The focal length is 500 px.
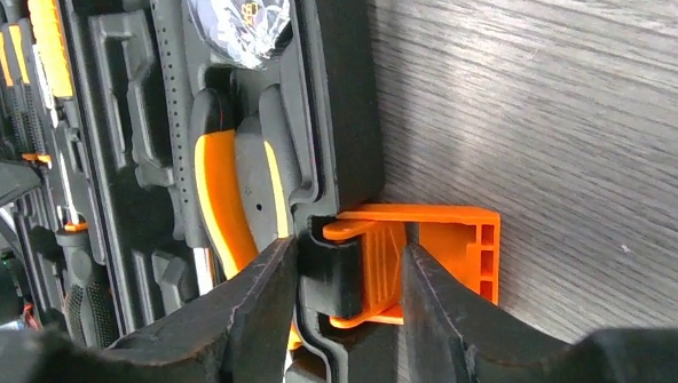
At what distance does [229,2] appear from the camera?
14.2cm

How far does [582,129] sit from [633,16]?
27 millimetres

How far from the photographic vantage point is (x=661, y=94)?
10.7 cm

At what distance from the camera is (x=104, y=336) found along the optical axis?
0.297 metres

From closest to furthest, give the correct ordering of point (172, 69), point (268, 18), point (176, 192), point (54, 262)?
point (268, 18) → point (172, 69) → point (176, 192) → point (54, 262)

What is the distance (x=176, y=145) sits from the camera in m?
0.195

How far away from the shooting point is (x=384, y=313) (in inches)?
5.87

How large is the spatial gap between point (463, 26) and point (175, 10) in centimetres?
10.5

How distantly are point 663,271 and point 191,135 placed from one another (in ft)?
0.490

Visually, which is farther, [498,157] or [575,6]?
[498,157]

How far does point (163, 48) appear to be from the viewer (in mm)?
188

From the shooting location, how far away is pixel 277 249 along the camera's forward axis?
0.438ft

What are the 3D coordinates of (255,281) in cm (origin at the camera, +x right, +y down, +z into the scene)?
(-1.8, 1.9, 10.6)

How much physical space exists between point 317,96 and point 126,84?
0.117m

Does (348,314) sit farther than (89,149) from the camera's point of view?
No

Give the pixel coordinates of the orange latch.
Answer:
(442, 262)

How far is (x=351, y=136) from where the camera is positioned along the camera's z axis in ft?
0.444

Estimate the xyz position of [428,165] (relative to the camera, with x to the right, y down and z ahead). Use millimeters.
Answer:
(28, -8, 151)
